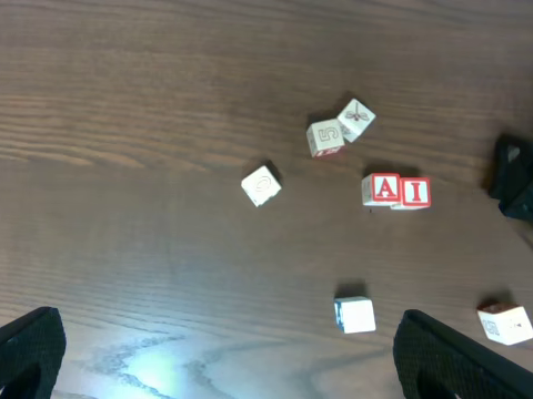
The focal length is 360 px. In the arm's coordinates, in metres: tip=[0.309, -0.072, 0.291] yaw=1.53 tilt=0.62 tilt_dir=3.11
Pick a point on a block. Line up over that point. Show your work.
Block: pixel (503, 316)
Where the gripper would land: (225, 276)
Offset right in the picture: about 0.275 m
Offset up in the picture: about -0.036 m
Picture right, in the arm's axes = (cos(yaw), sin(yaw)) = (cos(1.53), sin(1.53)) = (0.041, 0.999)
Picture up, in the arm's axes = (-sin(yaw), cos(yaw)) = (-0.999, 0.041)
Move = offset right * picture right + offset up * picture up = 0.275 * (0.041, 0.999) + (-0.036) * (-0.999, 0.041) = (0.047, 0.273) m
Goal = tip + move = (0.309, -0.072) + (0.047, 0.273) = (0.356, 0.201) m
Length of the move = sqrt(0.047^2 + 0.273^2) = 0.277 m
Lined up to begin with (within 0.02 m)? 0.277 >= 0.02, so no
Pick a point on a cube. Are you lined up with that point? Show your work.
Cube: pixel (261, 186)
Where the gripper would land: (225, 276)
Offset right in the picture: about 0.037 m
Offset up in the picture: about 0.094 m
Picture right, in the arm's axes = (cos(yaw), sin(yaw)) = (cos(1.53), sin(1.53)) = (0.041, 0.999)
Picture up, in the arm's axes = (-sin(yaw), cos(yaw)) = (-0.999, 0.041)
Move = offset right * picture right + offset up * picture up = 0.037 * (0.041, 0.999) + 0.094 * (-0.999, 0.041) = (-0.092, 0.041) m
Goal = tip + move = (0.309, -0.072) + (-0.092, 0.041) = (0.217, -0.031) m
Length of the move = sqrt((-0.092)^2 + 0.041^2) = 0.101 m
Lined up (within 0.02 m)? 0.101 >= 0.02, so no
